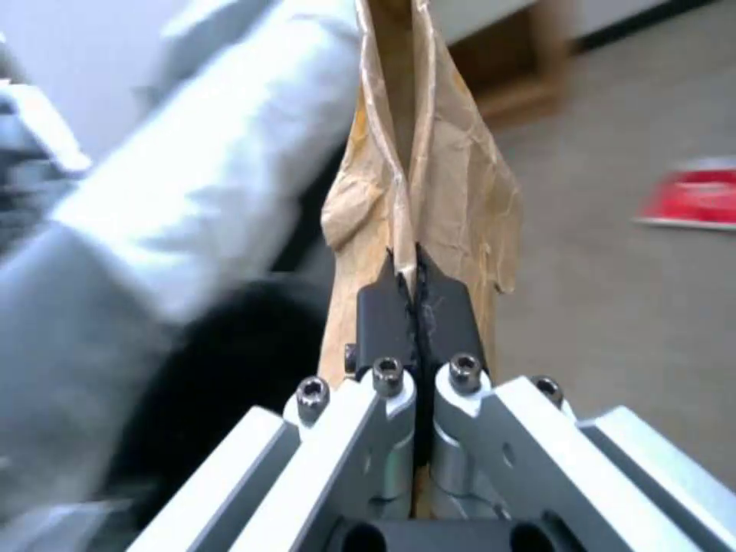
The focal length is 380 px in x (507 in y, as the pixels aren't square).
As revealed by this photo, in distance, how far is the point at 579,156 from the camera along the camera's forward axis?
0.961m

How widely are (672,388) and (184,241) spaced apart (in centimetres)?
81.0

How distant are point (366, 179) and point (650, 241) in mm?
765

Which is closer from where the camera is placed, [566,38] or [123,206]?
[123,206]

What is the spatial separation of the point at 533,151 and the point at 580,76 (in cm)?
32.8

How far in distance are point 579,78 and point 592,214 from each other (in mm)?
567

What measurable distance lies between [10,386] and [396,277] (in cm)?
62.2

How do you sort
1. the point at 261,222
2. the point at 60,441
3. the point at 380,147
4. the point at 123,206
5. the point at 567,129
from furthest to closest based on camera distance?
1. the point at 567,129
2. the point at 261,222
3. the point at 123,206
4. the point at 60,441
5. the point at 380,147

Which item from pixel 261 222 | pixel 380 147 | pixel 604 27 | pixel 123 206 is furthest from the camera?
pixel 604 27

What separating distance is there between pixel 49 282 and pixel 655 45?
1.523m

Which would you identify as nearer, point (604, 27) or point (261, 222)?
point (261, 222)

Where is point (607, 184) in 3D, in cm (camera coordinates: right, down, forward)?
(55.5, -16.1, 85.2)

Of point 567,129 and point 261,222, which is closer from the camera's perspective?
point 261,222

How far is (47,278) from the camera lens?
544mm

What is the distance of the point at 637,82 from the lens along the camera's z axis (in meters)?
1.032

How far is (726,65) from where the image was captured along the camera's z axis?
35.22 inches

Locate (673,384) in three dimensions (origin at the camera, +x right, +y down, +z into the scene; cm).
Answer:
(45.0, 11.8, 54.2)

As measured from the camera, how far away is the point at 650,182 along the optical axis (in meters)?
0.792

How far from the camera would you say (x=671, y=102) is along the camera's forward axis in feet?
2.995

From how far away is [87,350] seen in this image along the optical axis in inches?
21.87

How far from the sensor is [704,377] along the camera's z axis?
52.8cm

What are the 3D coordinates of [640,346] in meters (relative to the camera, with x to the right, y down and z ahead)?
(0.443, 0.084, 0.597)

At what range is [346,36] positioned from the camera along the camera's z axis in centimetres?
102.8
